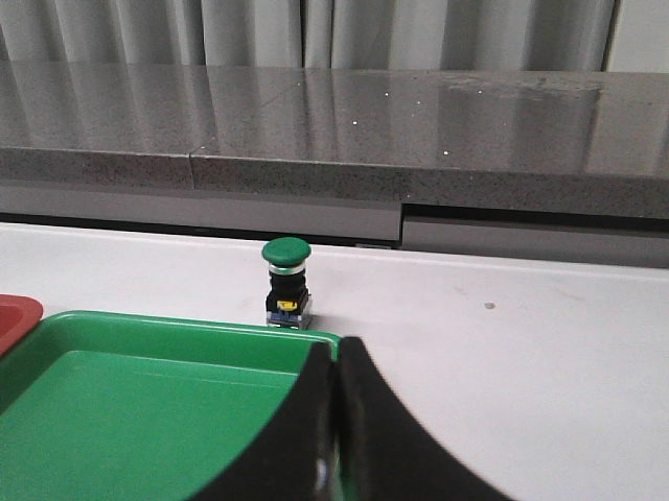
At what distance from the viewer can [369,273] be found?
0.513 m

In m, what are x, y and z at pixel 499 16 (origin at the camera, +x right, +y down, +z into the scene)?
(0.310, -0.411, 0.959)

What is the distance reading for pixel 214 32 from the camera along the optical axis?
3.338ft

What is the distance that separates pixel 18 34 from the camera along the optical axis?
1074 mm

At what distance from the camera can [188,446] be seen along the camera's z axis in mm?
324

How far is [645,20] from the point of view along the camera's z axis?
0.938 meters

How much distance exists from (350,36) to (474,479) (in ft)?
3.363

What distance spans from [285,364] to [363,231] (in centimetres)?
22.0

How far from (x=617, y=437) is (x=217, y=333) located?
10.99 inches

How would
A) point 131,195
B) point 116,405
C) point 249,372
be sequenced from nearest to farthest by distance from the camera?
point 116,405, point 249,372, point 131,195

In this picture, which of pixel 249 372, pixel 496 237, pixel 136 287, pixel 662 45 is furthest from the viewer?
pixel 662 45

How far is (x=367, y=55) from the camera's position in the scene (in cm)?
101.4

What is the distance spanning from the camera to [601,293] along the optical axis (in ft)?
1.563

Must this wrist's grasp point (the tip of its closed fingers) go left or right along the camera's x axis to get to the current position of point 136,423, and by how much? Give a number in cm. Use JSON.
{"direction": "left", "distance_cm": 13.1}

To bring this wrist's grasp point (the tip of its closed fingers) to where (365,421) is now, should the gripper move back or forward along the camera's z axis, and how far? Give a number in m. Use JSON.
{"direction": "back", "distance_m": 0.037}

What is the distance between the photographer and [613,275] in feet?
1.660

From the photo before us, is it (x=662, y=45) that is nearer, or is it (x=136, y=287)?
(x=136, y=287)

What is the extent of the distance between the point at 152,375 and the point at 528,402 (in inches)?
10.63

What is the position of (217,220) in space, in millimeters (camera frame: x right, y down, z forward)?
(-129, -20, 588)

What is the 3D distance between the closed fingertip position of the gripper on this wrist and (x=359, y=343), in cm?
1.3

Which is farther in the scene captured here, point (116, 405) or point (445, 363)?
point (445, 363)

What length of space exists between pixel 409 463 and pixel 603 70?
112.0cm

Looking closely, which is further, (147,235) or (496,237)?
(147,235)

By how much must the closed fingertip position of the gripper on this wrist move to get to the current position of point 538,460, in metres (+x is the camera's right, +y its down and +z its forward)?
(0.123, 0.103, 0.198)

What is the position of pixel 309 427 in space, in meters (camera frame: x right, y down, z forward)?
(-0.003, 0.029, 0.078)

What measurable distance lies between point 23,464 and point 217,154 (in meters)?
0.329

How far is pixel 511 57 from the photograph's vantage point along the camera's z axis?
984 mm
